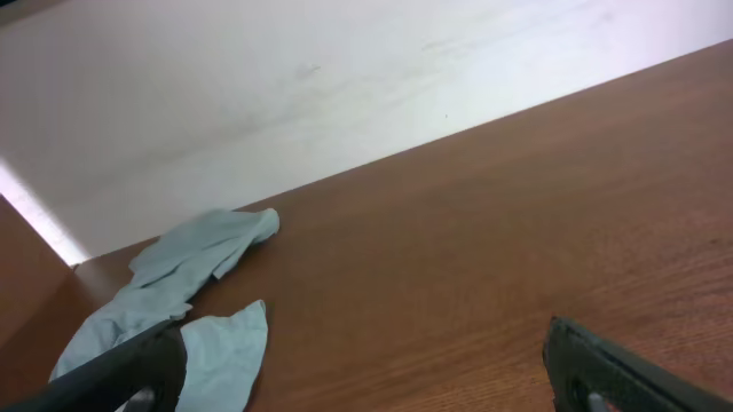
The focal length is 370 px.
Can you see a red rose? No.
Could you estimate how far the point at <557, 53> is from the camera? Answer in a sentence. The range from the camera to the point at <557, 53> is 567 millimetres.
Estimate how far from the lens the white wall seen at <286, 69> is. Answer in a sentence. Looking through the camera, the white wall seen at <286, 69> is about 550 millimetres away.
